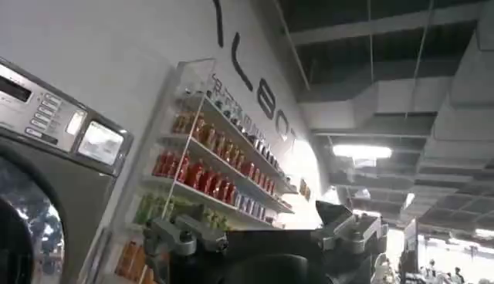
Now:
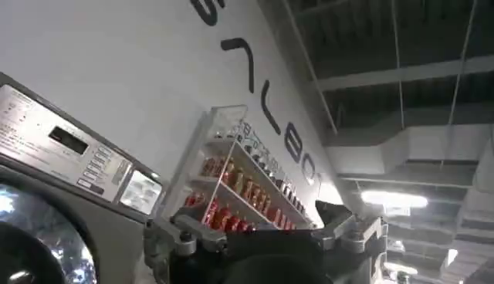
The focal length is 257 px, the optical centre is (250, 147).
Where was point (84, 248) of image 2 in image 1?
[44, 198]
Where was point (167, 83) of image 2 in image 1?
[127, 35]
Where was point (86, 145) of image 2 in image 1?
[28, 92]
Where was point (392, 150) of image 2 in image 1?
[361, 104]
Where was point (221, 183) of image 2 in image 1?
[191, 139]
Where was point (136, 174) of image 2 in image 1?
[93, 124]
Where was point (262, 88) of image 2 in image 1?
[232, 41]
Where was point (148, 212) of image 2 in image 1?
[111, 163]
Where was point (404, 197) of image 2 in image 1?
[371, 149]
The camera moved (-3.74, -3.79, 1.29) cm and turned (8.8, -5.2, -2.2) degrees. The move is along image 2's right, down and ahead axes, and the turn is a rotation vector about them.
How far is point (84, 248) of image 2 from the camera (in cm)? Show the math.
Same point in image 1: (44, 198)
Lens distortion: small
Without the rotation = (44, 198) rotated by (-8.8, 5.2, 2.2) degrees = (70, 228)
Parallax in y = 228 - 248 = -20 px
Pixels from centre = 228 - 147 = 81 px
Depth = (focal length * move down - pixels from centre * move ahead) / parallax = (257 * (-3.79) - 81 * 1.29) / (-20) = (-974.03 - 104.49) / (-20) = -1078.52 / (-20) = 53.9 cm
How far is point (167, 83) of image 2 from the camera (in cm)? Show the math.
Same point in image 1: (127, 35)
Lens distortion: small
Without the rotation = (127, 35) rotated by (-8.8, 5.2, 2.2) degrees = (163, 79)
Parallax in x = 163 - 167 = -4 px, too small to triangulate
Depth ~ 171.5 cm
